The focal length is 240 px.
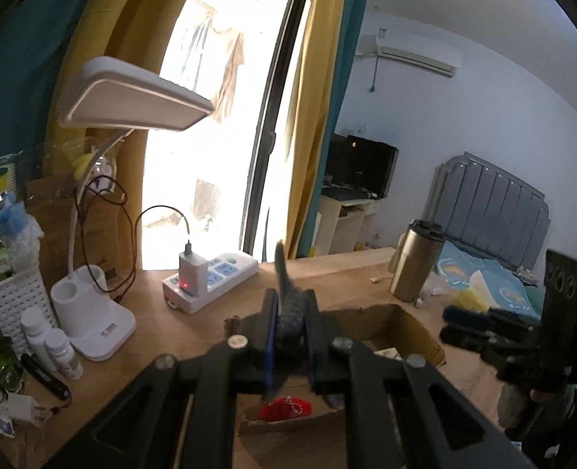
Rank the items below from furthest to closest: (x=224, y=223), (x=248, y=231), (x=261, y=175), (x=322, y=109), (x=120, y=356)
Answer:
(x=224, y=223)
(x=248, y=231)
(x=261, y=175)
(x=322, y=109)
(x=120, y=356)

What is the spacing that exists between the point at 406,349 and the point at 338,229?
1294 millimetres

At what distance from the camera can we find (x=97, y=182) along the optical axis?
249 mm

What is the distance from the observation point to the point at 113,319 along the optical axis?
0.247m

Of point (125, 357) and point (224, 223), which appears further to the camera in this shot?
point (224, 223)

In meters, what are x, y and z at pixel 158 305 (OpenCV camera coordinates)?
(-0.203, 0.110, 0.319)

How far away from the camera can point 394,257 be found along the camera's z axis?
1.642 ft

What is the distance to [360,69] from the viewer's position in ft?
6.008

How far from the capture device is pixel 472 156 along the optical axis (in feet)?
5.296

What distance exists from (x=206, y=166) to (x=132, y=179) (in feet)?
3.918

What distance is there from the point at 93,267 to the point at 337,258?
0.538m

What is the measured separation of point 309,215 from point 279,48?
0.938m

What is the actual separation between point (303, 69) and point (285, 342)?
3.448ft

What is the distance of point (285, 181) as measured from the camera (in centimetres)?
102.8

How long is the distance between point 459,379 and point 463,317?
0.203 meters

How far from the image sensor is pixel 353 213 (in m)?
1.610

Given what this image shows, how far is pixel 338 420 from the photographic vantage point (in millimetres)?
205

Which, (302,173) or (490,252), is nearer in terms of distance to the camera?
(302,173)

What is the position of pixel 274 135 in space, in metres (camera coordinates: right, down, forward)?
(-0.073, -0.522, 1.183)

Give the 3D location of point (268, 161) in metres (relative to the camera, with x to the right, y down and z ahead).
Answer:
(-0.107, -0.397, 1.255)

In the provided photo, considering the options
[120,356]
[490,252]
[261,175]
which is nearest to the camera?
[120,356]

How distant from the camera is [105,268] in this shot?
30.6cm
